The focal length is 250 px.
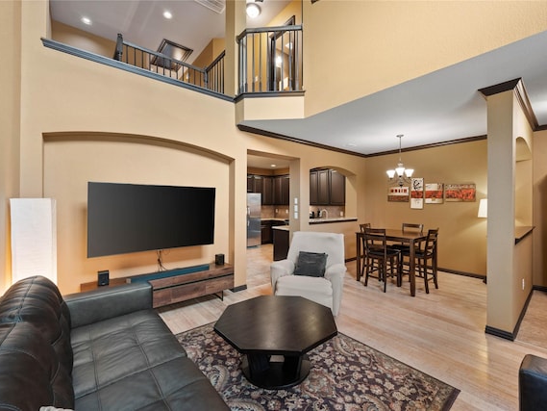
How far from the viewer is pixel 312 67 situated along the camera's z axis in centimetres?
352

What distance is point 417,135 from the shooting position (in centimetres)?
451

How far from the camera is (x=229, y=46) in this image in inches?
167

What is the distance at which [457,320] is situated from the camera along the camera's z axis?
297 cm

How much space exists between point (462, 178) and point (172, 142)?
5.20 meters

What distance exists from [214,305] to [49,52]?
337cm

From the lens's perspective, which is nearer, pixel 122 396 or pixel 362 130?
pixel 122 396

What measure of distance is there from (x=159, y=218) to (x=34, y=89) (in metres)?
1.71

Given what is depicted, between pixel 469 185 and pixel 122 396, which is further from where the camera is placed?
pixel 469 185

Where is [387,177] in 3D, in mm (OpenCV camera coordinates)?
(2723, -661, 5906)

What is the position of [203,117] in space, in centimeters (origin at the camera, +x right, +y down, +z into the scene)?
(-99, -125, 368)

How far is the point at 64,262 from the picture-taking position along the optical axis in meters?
2.99

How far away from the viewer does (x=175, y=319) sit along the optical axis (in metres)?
3.18

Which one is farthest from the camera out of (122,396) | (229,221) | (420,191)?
(420,191)

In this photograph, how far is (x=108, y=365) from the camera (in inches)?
61.9

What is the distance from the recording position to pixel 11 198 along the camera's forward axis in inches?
87.3

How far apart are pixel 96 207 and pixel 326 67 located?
3231 mm

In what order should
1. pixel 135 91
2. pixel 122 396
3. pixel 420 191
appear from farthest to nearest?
pixel 420 191, pixel 135 91, pixel 122 396

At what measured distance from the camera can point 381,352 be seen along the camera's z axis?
234 cm

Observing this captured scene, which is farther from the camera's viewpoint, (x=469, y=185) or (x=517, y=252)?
(x=469, y=185)

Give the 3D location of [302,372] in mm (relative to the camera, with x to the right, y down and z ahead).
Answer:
(237, 1343, 2038)

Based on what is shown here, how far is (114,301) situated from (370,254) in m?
3.58

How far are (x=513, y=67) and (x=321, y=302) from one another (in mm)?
2960
